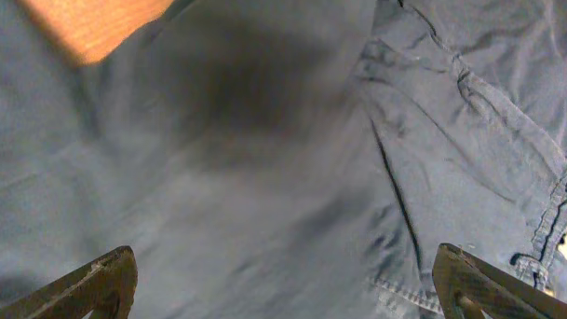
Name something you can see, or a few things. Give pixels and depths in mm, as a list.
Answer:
- fabric (294, 180): 287 mm

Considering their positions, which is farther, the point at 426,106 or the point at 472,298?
the point at 426,106

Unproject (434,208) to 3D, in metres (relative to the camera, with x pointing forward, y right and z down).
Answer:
(0.269, 0.135, 0.044)

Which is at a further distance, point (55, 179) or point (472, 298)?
point (55, 179)

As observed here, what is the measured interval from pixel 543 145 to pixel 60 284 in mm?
373

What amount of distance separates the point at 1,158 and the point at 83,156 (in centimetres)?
6.8

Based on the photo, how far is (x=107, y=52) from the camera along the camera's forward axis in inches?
11.59

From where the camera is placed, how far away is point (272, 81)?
0.971 ft

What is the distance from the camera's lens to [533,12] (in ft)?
0.98

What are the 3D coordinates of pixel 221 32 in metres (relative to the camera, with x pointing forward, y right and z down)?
(0.300, -0.062, -0.127)

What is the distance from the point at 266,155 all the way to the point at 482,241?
0.21 metres

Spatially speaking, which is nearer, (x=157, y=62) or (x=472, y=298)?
(x=472, y=298)

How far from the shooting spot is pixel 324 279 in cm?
27.9

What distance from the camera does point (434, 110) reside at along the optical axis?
273mm

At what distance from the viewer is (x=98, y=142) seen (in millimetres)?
280

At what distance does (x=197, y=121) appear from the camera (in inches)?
11.59

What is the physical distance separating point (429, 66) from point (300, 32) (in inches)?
4.96

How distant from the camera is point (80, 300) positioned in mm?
69
